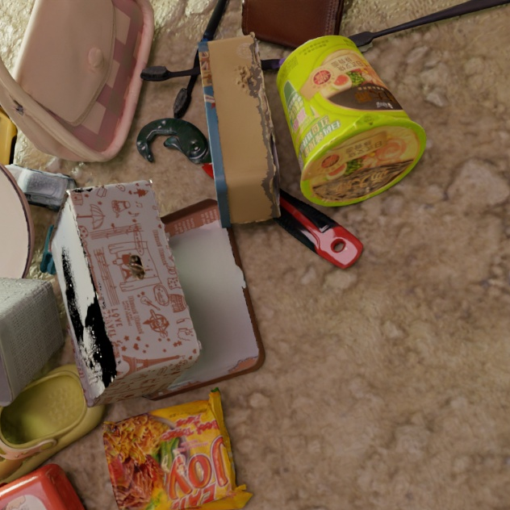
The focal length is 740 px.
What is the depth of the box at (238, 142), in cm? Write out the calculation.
Opposite edges: (227, 38), (253, 222)
Actual size ≈ 17.3 cm
Apparent size = √((253 − 227)² + (222 − 38)²) = 186 px
Distance = focal length × actual size / apparent size = 740 × 17.3 / 186 = 68.8 cm
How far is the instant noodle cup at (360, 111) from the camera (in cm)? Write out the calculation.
Opposite edges: (284, 59), (388, 189)
Actual size ≈ 14.9 cm
Apparent size = √((388 − 284)² + (189 − 59)²) = 166 px
Distance = focal length × actual size / apparent size = 740 × 14.9 / 166 = 66.4 cm
